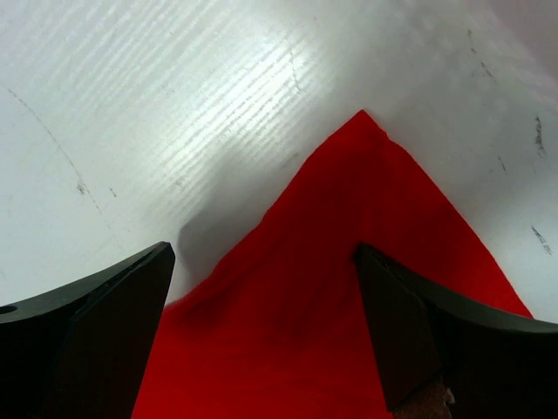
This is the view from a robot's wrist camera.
| depth to the surface at (541, 181) | 13.6 centimetres |
| the surface at (191, 315) depth value | 16.2 centimetres |
| distance from camera to the surface at (205, 328) | 16.3 centimetres |
| camera-to-surface at (513, 152) distance | 13.4 centimetres |
| farther one between the surface at (461, 139) and the surface at (370, 393) | the surface at (370, 393) |
| the surface at (323, 245) z-depth | 15.0 centimetres |
| true distance the surface at (191, 315) to the surface at (323, 245) | 7.2 centimetres |
